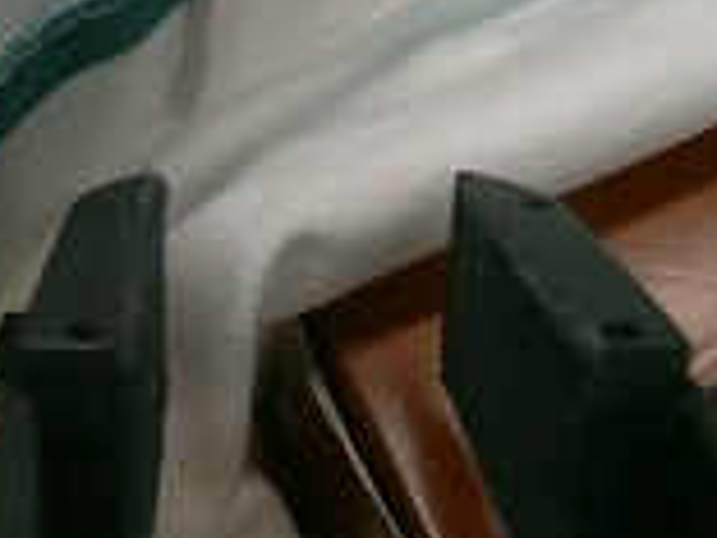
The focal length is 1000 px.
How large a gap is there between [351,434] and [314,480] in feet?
0.07

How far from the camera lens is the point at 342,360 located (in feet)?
0.40

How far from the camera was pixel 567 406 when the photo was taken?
0.263 ft

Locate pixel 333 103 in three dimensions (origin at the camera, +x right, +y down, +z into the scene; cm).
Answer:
(-0.4, -2.4, 14.6)

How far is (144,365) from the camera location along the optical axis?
0.08 m

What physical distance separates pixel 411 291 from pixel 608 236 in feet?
0.10

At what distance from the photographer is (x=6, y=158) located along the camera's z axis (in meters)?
0.11

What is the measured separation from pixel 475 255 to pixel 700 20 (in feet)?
0.24

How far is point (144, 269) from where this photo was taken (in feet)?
0.28

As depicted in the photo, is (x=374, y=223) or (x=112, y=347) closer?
(x=112, y=347)

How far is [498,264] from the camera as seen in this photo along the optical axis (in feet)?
0.30

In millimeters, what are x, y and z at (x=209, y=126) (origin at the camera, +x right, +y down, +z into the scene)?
(-21, -20, 137)

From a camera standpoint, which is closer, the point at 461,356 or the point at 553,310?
the point at 553,310

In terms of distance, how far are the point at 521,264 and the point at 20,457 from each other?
4.5 centimetres

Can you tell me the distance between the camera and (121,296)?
0.259 feet

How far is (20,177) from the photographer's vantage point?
11.7 cm

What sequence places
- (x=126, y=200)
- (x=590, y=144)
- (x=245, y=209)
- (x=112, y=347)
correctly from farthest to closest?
(x=590, y=144) → (x=245, y=209) → (x=126, y=200) → (x=112, y=347)

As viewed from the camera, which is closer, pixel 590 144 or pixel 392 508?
pixel 392 508

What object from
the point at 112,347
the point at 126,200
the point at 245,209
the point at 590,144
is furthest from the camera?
the point at 590,144

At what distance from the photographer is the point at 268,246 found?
0.375 feet

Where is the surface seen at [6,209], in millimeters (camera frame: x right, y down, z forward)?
(-44, -7, 119)
